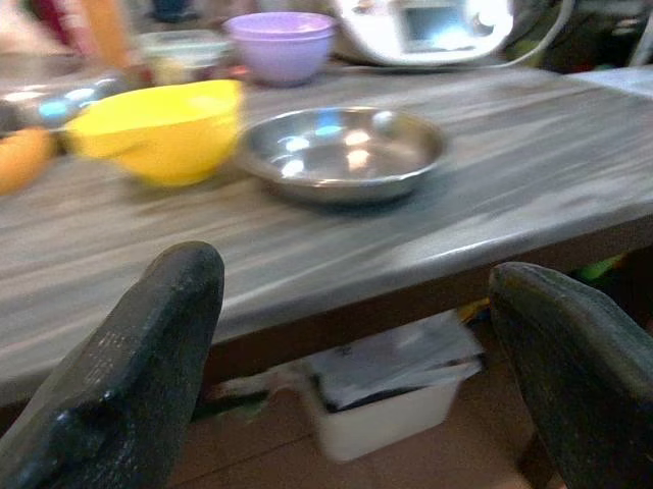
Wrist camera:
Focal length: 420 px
Prompt: Distance of the spot at <340, 215> relative to the spot at <380, 356>, in m?
Response: ~0.520m

Prompt: Of the two, the spot at <574, 105> and the spot at <340, 215>, which is closest to the camera?
Response: Closer: the spot at <340, 215>

Prompt: which one is more distant the spot at <67, 158> or the spot at <380, 356>
Response: My answer is the spot at <380, 356>.

Prompt: Tell me the distance from the camera to the spot at <182, 273>. I need it in m.
Response: Somewhere near 0.079m.

Prompt: So how far away from us is the spot at <448, 281> in this picture, in m?
Response: Looks like 0.255m.

Prompt: Give me the depth of the spot at <566, 170>. I need it in m.
Response: Looks like 0.338m.

